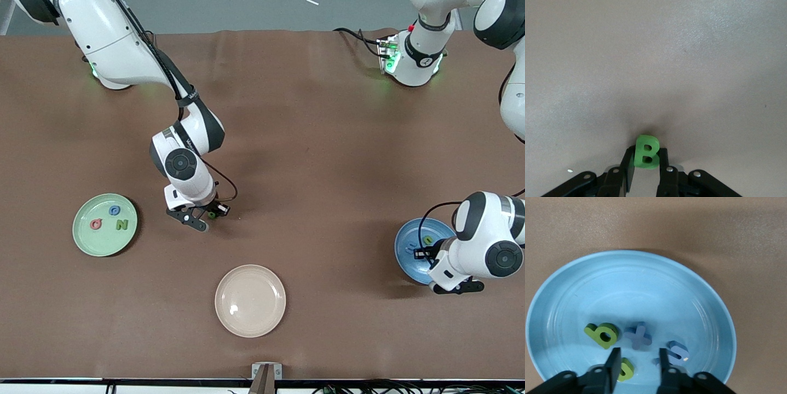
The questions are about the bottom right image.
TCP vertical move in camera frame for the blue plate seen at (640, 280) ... up
